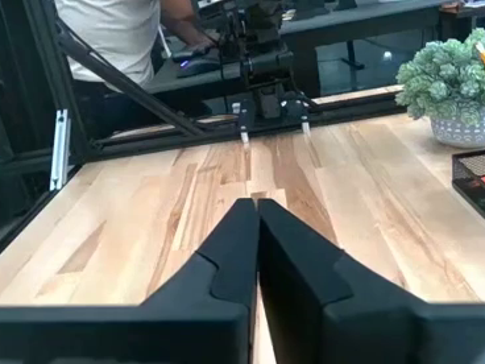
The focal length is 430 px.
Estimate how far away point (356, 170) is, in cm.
54.9
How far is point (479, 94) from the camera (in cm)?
48.5
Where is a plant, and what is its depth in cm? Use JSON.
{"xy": [451, 87], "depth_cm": 50.3}
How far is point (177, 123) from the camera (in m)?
0.77
